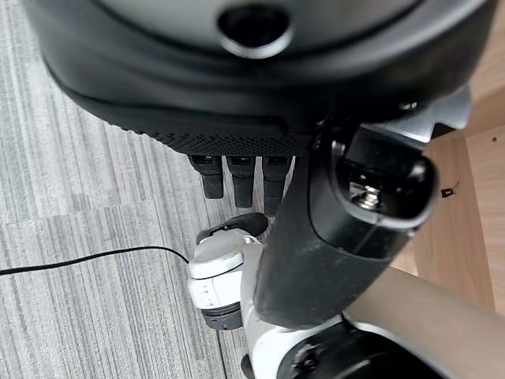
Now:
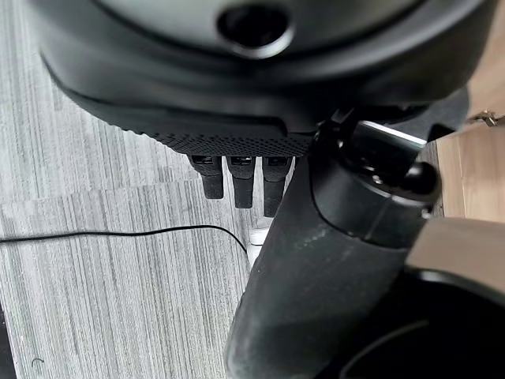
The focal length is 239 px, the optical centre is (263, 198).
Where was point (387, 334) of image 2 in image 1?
moved
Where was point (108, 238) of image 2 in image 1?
[13, 279]
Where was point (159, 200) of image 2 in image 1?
[75, 231]
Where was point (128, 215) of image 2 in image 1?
[36, 251]
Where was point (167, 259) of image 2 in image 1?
[89, 295]
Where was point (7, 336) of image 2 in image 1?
out of view
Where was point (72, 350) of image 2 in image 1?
out of view
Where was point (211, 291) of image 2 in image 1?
[143, 324]
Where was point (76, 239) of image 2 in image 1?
out of view
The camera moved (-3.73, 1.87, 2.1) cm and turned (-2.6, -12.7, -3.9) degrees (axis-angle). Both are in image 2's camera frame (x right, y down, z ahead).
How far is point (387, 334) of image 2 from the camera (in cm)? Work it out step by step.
Same point in image 1: it moved, so can't triangulate
Estimated depth ≈ 7.9 cm
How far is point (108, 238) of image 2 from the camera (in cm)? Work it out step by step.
Same point in image 1: (13, 279)
Lens distortion: small
With the camera's turn undone = (13, 279) rotated by (2.6, 12.7, 3.9) degrees = (103, 242)
Parallax in x = 103 - 108 = -5 px, too small to triangulate
Estimated depth ≈ 64.6 cm
